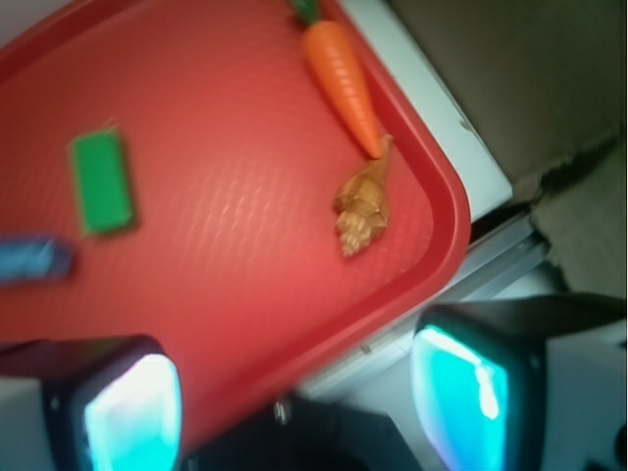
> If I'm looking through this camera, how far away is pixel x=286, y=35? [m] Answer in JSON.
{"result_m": 0.222}
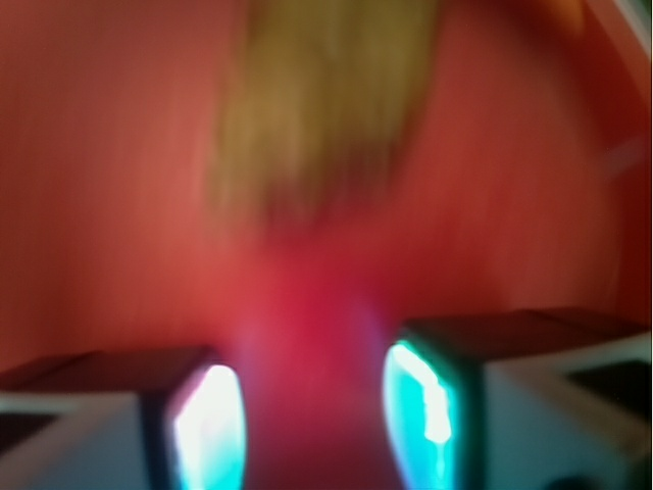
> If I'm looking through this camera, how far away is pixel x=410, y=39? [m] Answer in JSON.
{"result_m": 0.075}
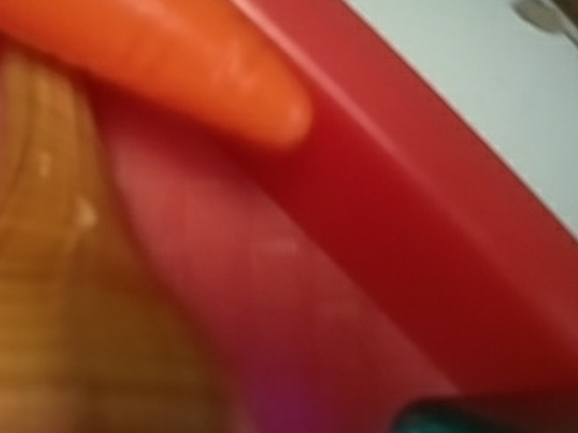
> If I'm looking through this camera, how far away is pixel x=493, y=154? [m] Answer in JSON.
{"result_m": 0.072}
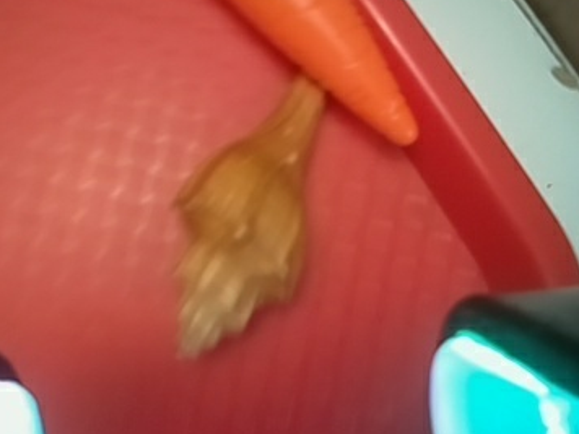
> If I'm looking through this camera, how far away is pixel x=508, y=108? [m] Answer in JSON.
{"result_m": 0.157}
